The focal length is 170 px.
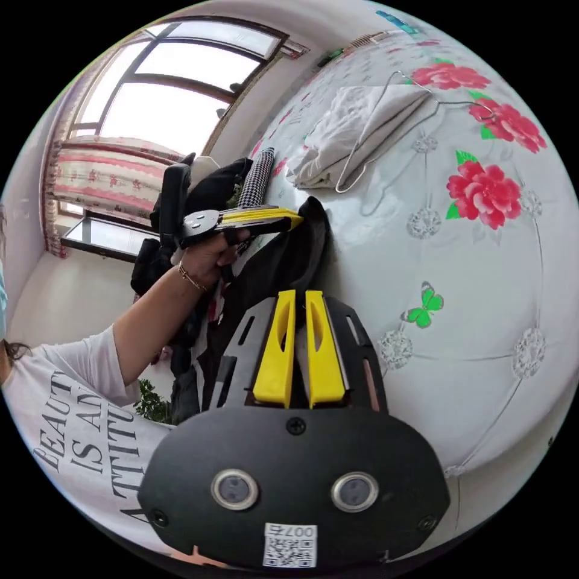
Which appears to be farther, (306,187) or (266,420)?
(306,187)

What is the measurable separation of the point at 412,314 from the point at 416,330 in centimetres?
1.6

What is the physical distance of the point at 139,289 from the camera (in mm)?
600

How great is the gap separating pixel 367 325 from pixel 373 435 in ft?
0.46

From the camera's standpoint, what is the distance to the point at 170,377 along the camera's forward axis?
4.801 feet

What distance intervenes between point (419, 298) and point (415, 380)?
0.243ft

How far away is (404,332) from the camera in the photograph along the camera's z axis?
134mm

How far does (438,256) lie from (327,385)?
158 millimetres

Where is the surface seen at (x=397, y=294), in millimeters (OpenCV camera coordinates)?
(106, -2, 148)

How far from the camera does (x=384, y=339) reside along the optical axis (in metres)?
0.15

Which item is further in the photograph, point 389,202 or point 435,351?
point 389,202

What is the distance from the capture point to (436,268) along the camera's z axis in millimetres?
122

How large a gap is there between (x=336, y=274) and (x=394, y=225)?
0.310 feet

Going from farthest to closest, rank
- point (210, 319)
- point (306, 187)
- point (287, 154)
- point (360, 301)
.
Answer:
point (210, 319) > point (287, 154) > point (306, 187) > point (360, 301)

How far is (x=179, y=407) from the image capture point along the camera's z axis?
2.311 ft

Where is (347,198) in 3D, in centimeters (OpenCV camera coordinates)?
(8.7, -15.0, 22.7)

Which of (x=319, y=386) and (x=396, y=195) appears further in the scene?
(x=396, y=195)

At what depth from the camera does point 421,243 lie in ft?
0.45

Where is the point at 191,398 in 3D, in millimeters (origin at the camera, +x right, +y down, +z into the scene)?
(-555, 572, 756)

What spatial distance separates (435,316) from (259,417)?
0.15 metres

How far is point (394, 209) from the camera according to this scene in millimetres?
165

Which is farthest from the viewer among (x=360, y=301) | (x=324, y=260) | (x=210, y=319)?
(x=210, y=319)

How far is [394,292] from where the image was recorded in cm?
15.2
